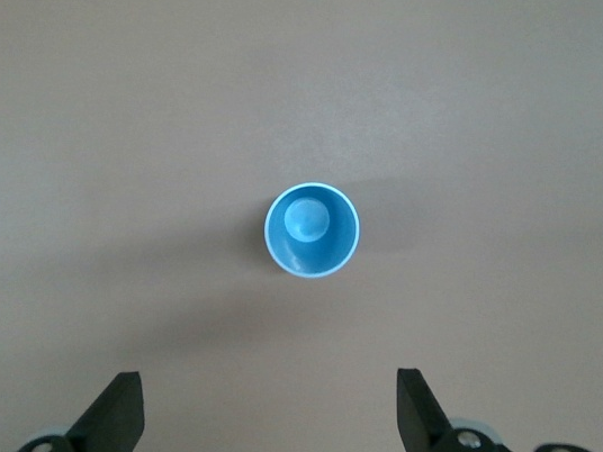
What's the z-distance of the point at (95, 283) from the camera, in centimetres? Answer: 47
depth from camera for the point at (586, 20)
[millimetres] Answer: 452
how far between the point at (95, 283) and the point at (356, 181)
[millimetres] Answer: 303
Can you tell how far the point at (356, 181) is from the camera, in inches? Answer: 18
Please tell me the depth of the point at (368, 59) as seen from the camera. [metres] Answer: 0.45
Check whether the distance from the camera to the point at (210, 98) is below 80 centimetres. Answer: yes
